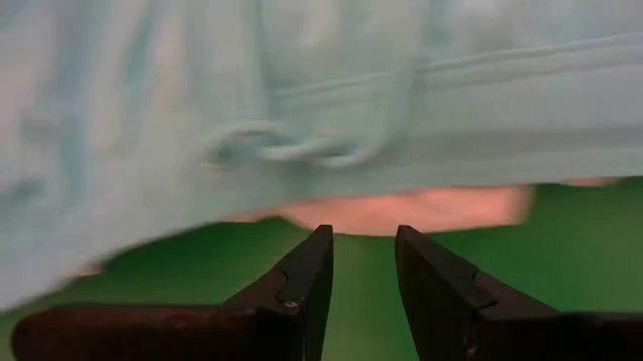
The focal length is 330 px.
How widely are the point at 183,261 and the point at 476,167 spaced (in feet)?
0.515

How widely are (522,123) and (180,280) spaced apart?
0.605 feet

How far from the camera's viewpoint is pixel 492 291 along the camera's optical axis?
0.062m

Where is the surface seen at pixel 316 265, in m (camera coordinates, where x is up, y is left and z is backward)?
(-0.019, 0.002, -0.075)

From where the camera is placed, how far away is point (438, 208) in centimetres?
14.5

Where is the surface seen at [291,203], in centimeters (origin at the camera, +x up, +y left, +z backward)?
(-1.0, 1.6, -16.1)

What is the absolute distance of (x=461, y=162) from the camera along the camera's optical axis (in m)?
0.145

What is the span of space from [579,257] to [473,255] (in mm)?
41

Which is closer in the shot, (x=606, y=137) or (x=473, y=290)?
(x=473, y=290)

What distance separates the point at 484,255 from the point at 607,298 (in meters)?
0.047

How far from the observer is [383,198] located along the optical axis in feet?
0.502

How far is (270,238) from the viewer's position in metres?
0.166

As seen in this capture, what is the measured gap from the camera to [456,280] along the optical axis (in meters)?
0.067

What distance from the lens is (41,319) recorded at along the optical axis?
0.036 m

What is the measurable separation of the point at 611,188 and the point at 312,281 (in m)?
0.140

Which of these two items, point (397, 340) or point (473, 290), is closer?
point (473, 290)

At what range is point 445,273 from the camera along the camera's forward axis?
0.229ft

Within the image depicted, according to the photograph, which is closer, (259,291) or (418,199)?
(259,291)

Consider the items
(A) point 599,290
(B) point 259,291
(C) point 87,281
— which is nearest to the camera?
(B) point 259,291

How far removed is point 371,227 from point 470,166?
0.170 ft

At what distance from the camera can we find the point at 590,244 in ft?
0.435

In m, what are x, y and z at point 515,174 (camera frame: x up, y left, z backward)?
(0.004, -0.083, -0.139)

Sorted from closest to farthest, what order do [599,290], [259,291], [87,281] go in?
1. [259,291]
2. [599,290]
3. [87,281]
